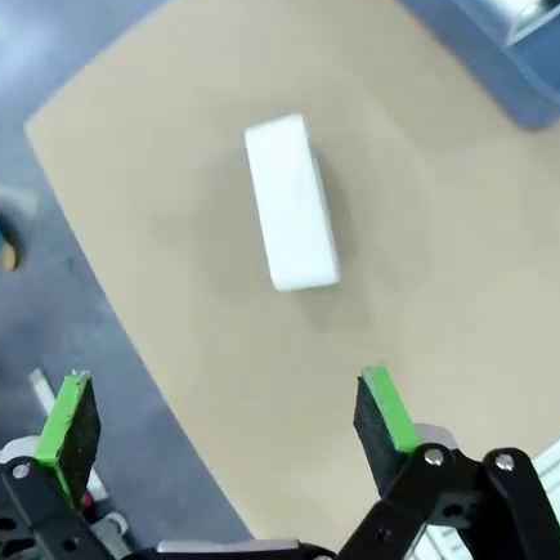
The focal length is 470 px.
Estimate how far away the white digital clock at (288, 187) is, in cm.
36.5
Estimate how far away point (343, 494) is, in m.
0.380
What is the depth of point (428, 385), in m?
0.366
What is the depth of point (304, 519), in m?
0.388
